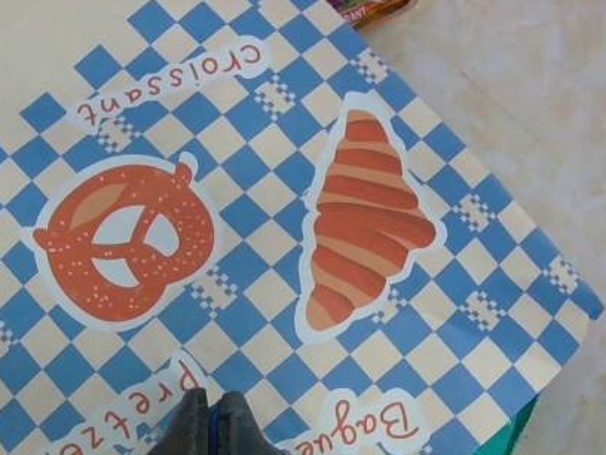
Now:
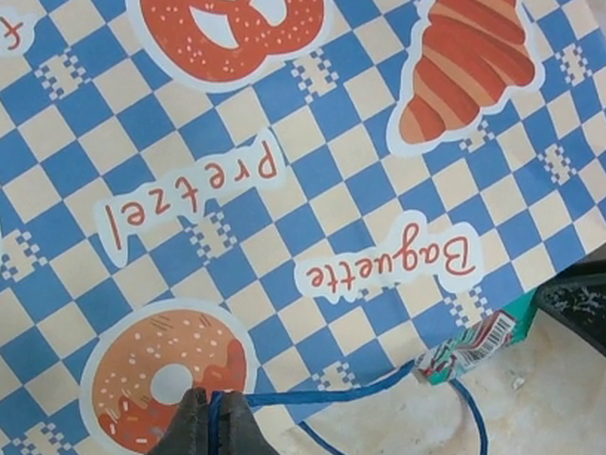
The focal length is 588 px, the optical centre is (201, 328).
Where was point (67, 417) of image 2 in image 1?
out of view
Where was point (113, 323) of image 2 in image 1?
out of view
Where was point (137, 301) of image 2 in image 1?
out of view
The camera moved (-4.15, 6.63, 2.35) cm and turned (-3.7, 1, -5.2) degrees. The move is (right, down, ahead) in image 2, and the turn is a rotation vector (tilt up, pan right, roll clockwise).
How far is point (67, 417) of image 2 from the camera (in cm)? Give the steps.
In image 1: out of view, so can't triangulate
Estimated depth ≈ 18.4 cm
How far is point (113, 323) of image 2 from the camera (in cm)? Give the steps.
In image 1: out of view, so can't triangulate
Estimated depth ≈ 18.6 cm
